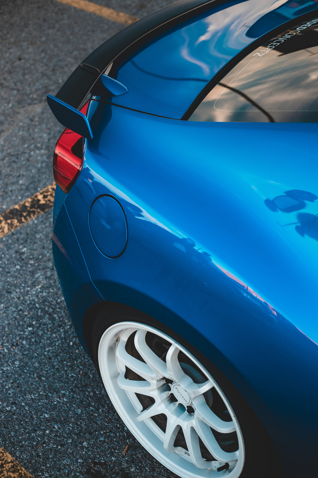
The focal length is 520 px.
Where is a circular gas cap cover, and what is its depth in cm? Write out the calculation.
Position in the image: (108, 226)
Endpoints: (103, 196), (114, 258)
Size in the image = √((114 - 103)² + (258 - 196)²) = 63 px
True size ≈ 16.6 cm
Distance = focal length · true size / size in the image = 520 · 16.6 / 63 = 137.0 cm
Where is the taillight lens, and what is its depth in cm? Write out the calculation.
Position in the image: (68, 158)
Endpoints: (62, 190), (87, 103)
Size in the image = √((87 - 62)² + (190 - 103)²) = 91 px
True size ≈ 25.8 cm
Distance = focal length · true size / size in the image = 520 · 25.8 / 91 = 147.4 cm
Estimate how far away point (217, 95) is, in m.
1.363
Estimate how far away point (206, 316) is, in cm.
121.5
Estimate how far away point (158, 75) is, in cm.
144.6
